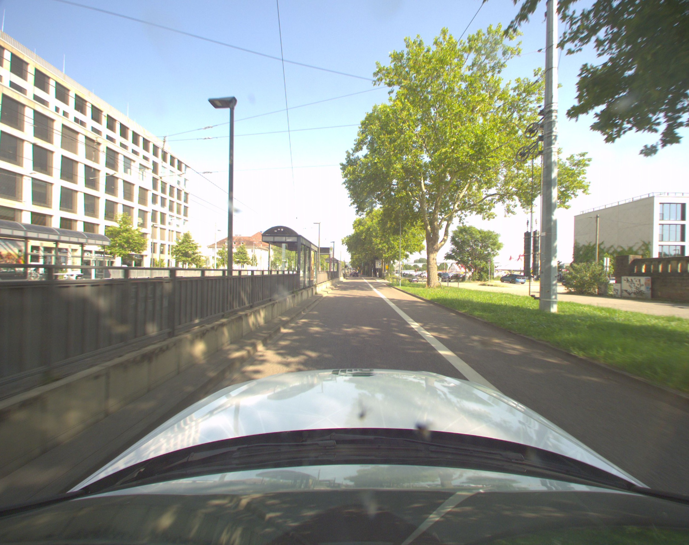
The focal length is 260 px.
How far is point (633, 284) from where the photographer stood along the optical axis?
1404 centimetres

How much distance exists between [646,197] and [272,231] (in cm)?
6075

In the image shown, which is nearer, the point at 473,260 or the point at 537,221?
the point at 537,221

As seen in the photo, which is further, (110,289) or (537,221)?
(110,289)

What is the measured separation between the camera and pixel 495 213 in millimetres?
25816

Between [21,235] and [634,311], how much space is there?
82.7 ft

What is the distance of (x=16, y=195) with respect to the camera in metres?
27.4

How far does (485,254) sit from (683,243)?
103 ft

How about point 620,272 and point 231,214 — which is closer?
point 231,214

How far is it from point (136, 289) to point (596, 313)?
22.0m

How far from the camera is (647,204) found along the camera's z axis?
41858mm

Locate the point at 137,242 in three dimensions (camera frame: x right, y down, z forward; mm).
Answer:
(-26838, -3565, 32650)

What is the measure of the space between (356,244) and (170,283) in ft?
154

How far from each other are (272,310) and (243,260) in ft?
210

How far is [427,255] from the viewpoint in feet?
73.0

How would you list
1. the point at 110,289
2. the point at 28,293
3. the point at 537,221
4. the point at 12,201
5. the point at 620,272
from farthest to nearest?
1. the point at 12,201
2. the point at 620,272
3. the point at 110,289
4. the point at 28,293
5. the point at 537,221

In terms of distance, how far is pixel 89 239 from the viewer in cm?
1521

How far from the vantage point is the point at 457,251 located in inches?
1674

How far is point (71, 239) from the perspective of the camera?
14.2m

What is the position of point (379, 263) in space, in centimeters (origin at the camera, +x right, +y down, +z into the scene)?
(742, -169, 6257)

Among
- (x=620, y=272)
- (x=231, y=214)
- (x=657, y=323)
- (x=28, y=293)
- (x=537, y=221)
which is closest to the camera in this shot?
(x=231, y=214)

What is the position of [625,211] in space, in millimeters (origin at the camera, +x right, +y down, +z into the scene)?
(48517, -10350, 45324)

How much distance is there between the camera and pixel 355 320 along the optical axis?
7924 mm
